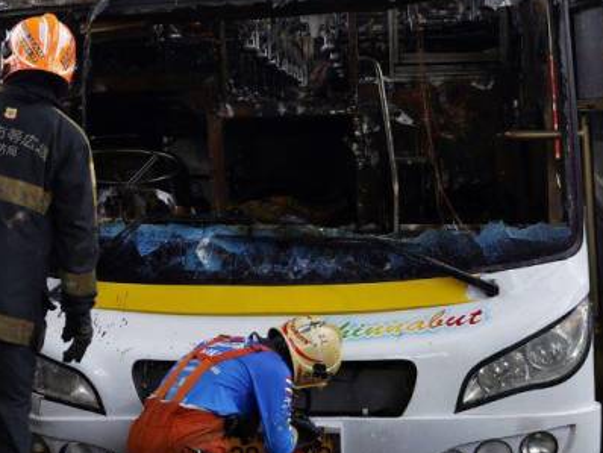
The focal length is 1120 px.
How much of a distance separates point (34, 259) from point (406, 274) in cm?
134

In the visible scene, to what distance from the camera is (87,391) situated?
4085 millimetres

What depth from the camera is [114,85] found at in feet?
16.1

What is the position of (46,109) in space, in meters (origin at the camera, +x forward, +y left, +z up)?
(3.88, 0.89, 0.41)

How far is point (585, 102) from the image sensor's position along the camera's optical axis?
4.56 meters

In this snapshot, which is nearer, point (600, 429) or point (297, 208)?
point (600, 429)

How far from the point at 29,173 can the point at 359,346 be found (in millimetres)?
1289

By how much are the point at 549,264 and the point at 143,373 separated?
1.53 metres

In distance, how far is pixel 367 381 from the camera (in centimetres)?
404

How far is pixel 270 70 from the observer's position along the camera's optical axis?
4920 millimetres

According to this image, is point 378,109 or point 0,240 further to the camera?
point 378,109

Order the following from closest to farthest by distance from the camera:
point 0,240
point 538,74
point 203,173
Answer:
1. point 0,240
2. point 538,74
3. point 203,173

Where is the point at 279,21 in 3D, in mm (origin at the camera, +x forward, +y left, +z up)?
(4775, 94, 881)

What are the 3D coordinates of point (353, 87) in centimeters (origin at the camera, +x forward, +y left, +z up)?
(495, -23, 62)

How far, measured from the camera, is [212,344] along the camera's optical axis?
13.0 feet

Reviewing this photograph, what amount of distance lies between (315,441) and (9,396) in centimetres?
107

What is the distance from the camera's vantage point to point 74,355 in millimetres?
3926

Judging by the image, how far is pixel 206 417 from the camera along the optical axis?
3.74m

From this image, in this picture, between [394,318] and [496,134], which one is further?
[496,134]

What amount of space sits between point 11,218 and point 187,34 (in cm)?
136

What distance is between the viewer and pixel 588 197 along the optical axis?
4812 millimetres

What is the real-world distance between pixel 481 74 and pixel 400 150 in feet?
1.68

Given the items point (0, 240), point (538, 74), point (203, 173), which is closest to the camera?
point (0, 240)
